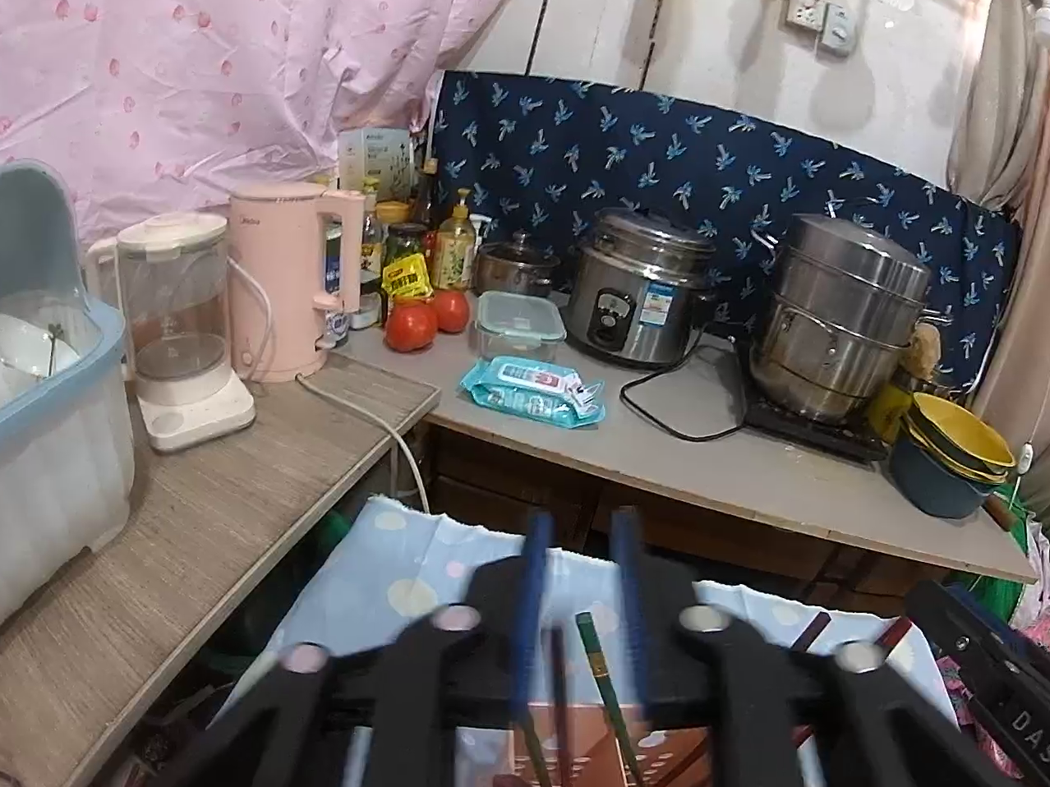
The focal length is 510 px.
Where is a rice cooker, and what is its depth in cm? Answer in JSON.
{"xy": [638, 292], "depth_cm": 85.2}
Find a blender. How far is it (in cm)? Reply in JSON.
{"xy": [178, 333], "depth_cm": 41.4}
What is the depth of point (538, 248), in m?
1.101
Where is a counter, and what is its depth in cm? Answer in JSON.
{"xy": [704, 465], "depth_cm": 69.4}
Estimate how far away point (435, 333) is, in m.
0.823
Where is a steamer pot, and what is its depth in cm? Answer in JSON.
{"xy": [844, 317], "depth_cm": 72.3}
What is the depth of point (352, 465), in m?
0.489
